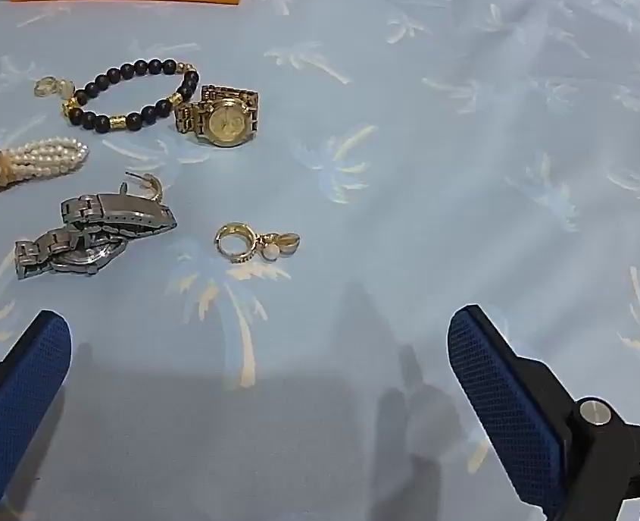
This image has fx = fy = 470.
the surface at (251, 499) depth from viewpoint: 11.8 centimetres.
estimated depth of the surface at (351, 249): 17.6 centimetres.
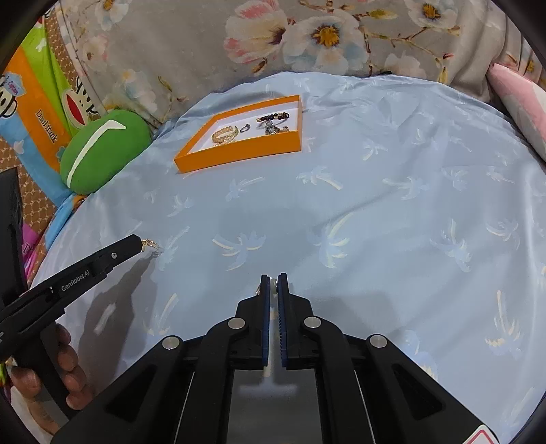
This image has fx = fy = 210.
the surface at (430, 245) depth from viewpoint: 13.2 centimetres.
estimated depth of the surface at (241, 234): 19.2 centimetres.
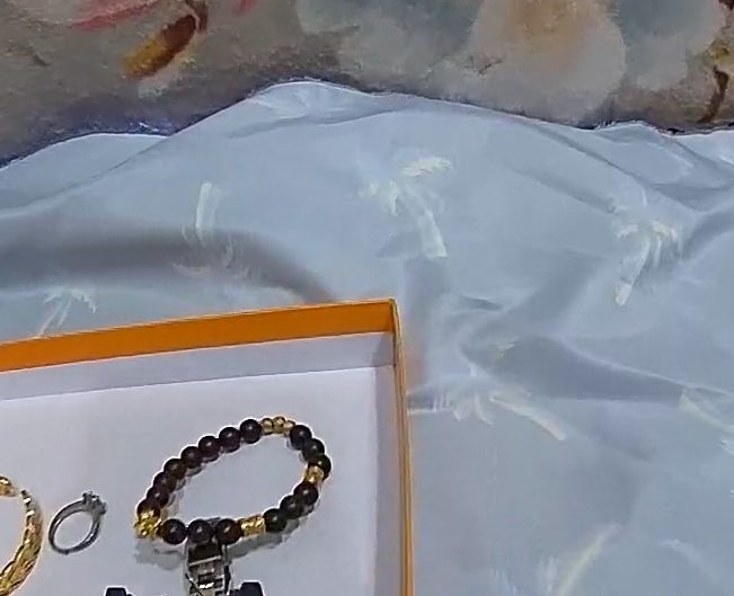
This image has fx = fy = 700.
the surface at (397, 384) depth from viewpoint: 23.7 centimetres.
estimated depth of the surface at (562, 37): 32.9 centimetres.
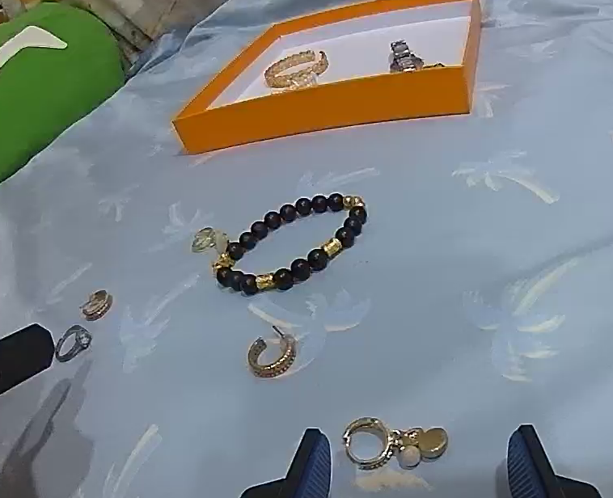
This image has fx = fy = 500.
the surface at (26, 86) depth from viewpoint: 59.0 centimetres.
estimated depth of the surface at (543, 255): 17.1 centimetres.
